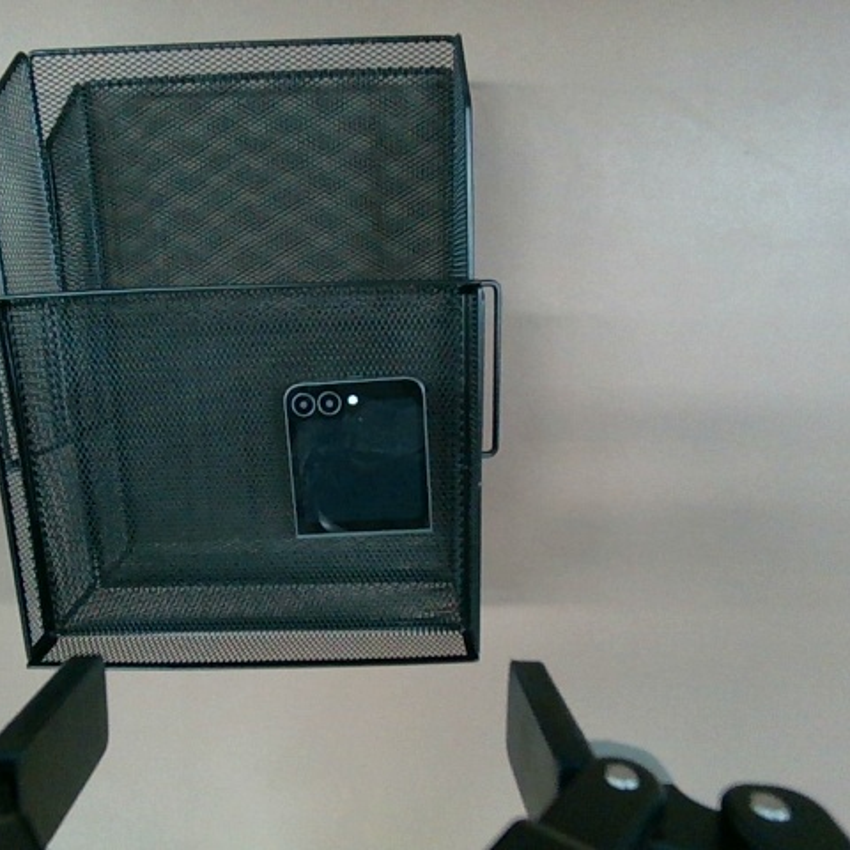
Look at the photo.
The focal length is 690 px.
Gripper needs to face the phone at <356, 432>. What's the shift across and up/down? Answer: Right by 12 millimetres and up by 35 millimetres
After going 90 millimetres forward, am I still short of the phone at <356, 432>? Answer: Yes
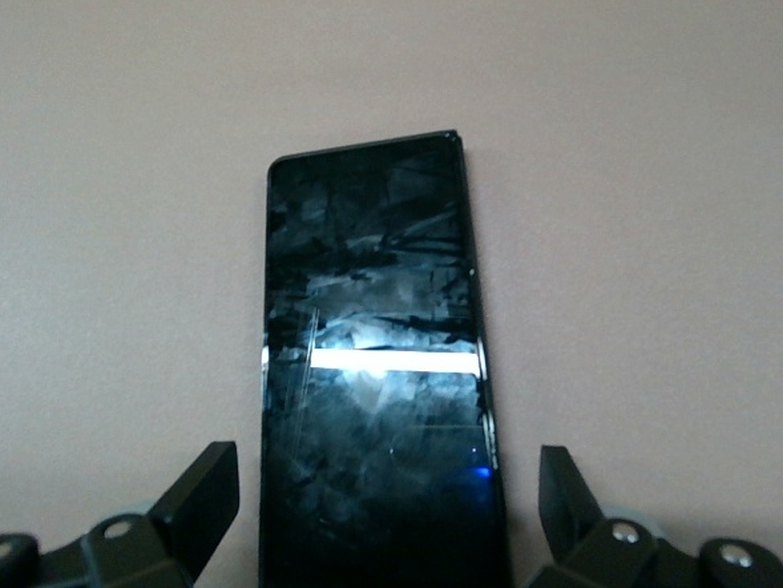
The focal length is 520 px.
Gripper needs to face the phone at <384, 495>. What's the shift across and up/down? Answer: Left by 2 millimetres and down by 4 millimetres
